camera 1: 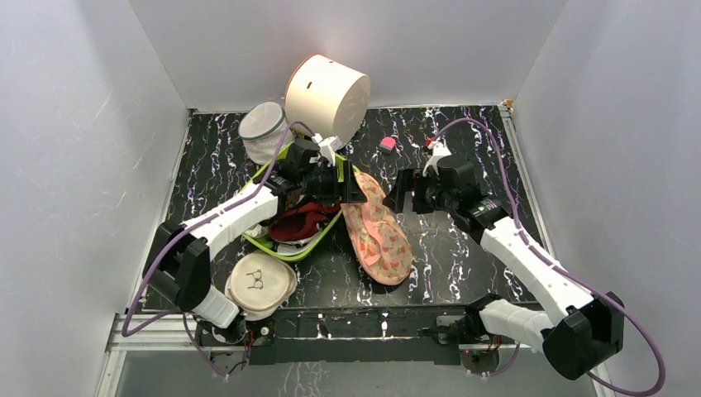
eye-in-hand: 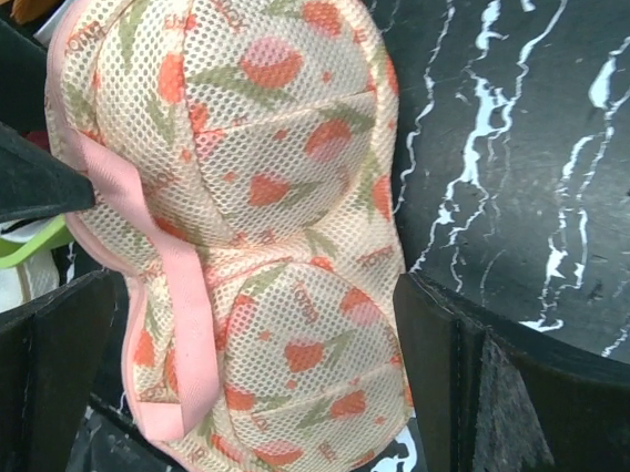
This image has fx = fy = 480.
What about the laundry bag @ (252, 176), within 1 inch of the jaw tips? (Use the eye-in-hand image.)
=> no
